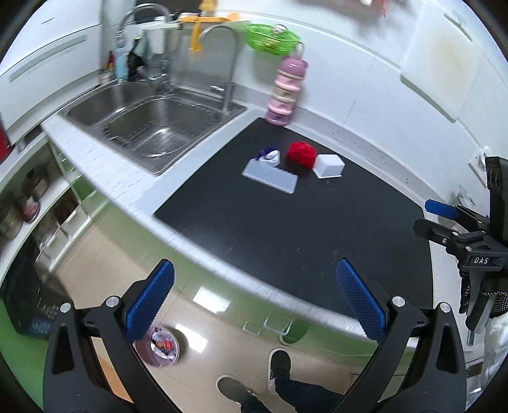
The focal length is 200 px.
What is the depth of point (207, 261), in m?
0.274
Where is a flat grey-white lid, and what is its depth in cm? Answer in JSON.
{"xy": [270, 176], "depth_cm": 39.9}
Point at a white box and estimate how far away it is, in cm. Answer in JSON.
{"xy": [329, 166], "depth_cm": 43.0}
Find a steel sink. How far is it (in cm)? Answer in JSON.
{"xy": [149, 124], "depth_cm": 61.0}
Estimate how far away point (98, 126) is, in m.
0.428
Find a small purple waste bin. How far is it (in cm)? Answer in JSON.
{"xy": [160, 345], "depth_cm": 70.3}
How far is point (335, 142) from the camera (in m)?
0.588
